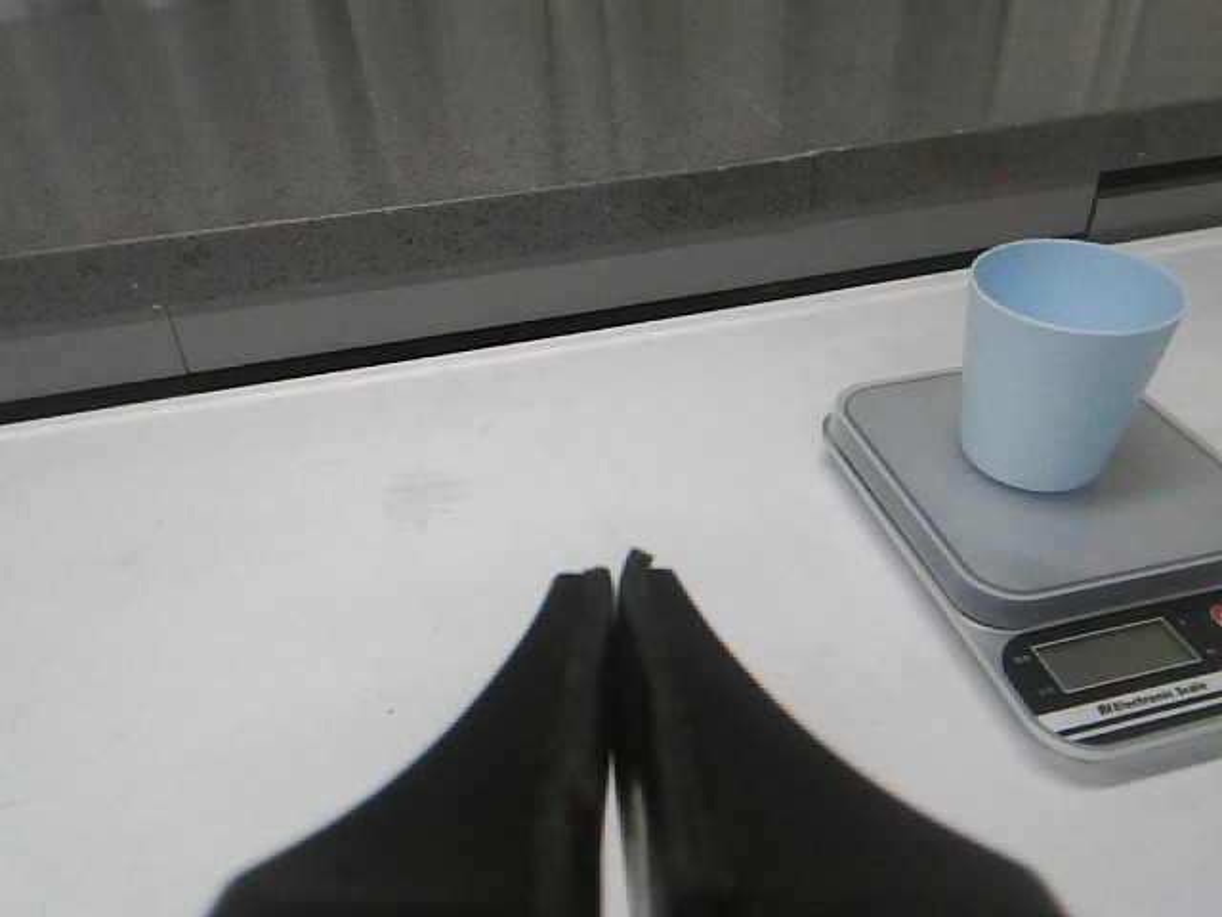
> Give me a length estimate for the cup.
roughly 10 cm
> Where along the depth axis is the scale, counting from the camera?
roughly 34 cm
